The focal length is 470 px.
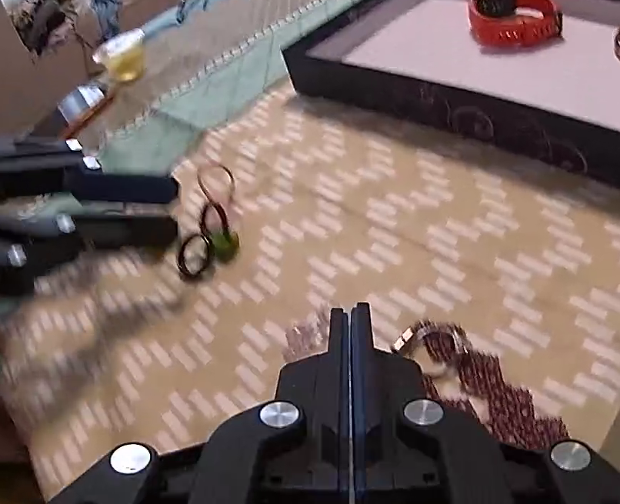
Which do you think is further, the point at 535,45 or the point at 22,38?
the point at 22,38

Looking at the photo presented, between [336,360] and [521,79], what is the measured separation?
0.23 m

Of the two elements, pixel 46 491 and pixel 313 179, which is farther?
pixel 313 179

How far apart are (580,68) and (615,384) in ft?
0.68

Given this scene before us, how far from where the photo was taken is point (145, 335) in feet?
0.68

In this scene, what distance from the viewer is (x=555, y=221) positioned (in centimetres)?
18.3

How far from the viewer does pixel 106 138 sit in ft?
1.16

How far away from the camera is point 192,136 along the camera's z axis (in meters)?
0.31

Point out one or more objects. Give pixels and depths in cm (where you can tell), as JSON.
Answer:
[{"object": "patterned bedspread", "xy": [418, 211], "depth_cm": 21.1}, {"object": "dark red bead bracelet", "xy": [495, 387]}]

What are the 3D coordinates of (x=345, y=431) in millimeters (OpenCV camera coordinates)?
(6, 33, 83)

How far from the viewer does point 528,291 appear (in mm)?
167

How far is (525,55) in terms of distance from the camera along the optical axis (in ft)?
0.88

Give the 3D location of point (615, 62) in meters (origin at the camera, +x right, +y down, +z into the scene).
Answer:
(0.195, -0.118, 0.238)

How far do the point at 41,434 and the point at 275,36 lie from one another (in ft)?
1.18

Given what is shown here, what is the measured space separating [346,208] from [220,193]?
0.08 metres

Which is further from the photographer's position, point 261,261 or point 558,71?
point 558,71

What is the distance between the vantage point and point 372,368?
94 mm

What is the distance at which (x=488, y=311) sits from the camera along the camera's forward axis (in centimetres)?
16.8
